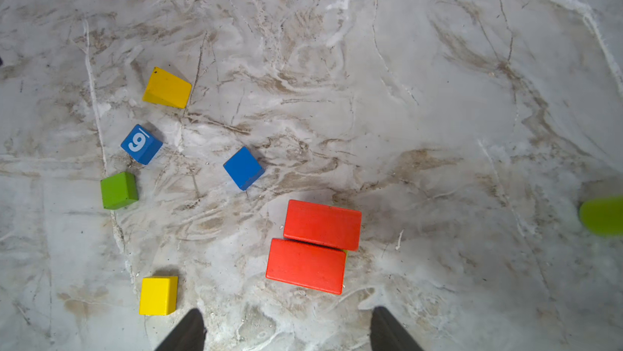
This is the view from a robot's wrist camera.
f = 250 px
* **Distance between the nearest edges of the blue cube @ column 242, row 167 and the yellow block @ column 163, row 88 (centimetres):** 9.1
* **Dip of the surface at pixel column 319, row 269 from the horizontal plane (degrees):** 2
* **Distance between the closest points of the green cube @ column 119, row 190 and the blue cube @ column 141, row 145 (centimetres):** 1.5
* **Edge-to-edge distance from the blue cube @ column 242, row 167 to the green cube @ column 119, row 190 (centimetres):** 10.4
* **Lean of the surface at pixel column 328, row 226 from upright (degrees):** 88
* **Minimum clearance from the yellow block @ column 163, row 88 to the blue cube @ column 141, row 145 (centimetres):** 3.0
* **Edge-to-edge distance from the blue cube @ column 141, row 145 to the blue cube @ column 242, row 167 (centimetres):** 8.5
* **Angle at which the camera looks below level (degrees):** 77
